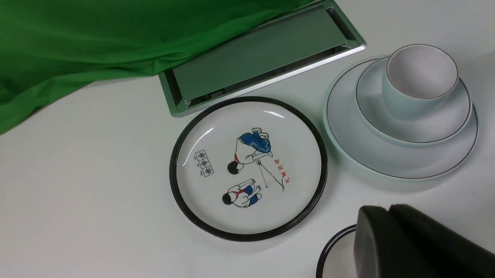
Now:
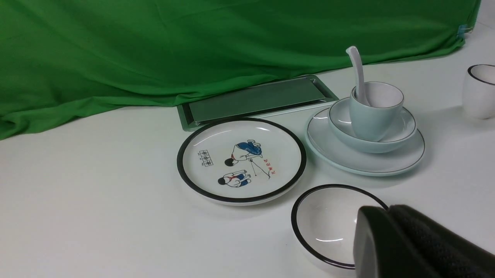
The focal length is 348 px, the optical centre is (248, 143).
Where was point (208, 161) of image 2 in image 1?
[207, 168]
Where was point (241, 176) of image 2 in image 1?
[249, 189]
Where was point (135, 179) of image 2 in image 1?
[126, 201]
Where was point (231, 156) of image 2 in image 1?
[234, 158]
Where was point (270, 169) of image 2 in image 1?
[284, 175]
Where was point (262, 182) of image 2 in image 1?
[276, 198]
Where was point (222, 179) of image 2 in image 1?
[226, 195]
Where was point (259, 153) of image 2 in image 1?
[268, 149]
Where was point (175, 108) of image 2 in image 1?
[157, 77]
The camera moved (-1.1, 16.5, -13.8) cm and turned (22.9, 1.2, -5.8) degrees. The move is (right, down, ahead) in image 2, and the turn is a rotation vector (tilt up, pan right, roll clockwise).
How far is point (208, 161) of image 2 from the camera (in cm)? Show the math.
In image 1: (207, 168)
Lens distortion: small
With the camera's turn undone = (207, 168) rotated by (-22.9, -1.2, 5.8) degrees = (184, 315)
Disparity in y = 315 - 161 = 154 px
Pixels from centre = 315 - 143 = 172 px
Depth = (focal length * move down - pixels from centre * move ahead) / disparity = (348 * 16.5 - 172 * (-13.8)) / 154 = (5742 - (-2373.6)) / 154 = 8115.6 / 154 = 52.7 cm
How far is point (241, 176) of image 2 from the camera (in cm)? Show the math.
In image 1: (249, 189)
Lens distortion: small
With the camera's turn undone = (249, 189) rotated by (-22.9, -1.2, 5.8) degrees = (228, 347)
Disparity in y = 347 - 176 = 171 px
Pixels from centre = 347 - 143 = 204 px
Depth = (focal length * move down - pixels from centre * move ahead) / disparity = (348 * 16.5 - 204 * (-13.8)) / 171 = (5742 - (-2815.2)) / 171 = 8557.2 / 171 = 50.0 cm
